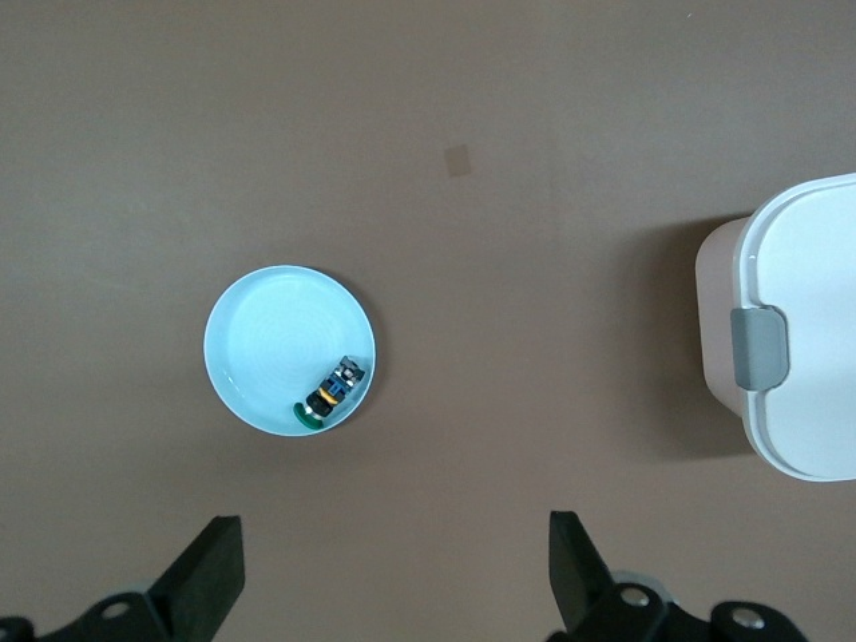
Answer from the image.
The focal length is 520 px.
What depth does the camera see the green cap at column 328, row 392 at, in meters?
It's roughly 0.535 meters from the lens.
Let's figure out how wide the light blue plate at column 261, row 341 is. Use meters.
It's about 0.187 meters across.
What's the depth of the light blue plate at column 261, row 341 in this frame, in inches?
Estimated at 22.3 inches.
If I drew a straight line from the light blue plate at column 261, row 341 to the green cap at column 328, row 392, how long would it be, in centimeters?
I'd say 9.9 centimeters.
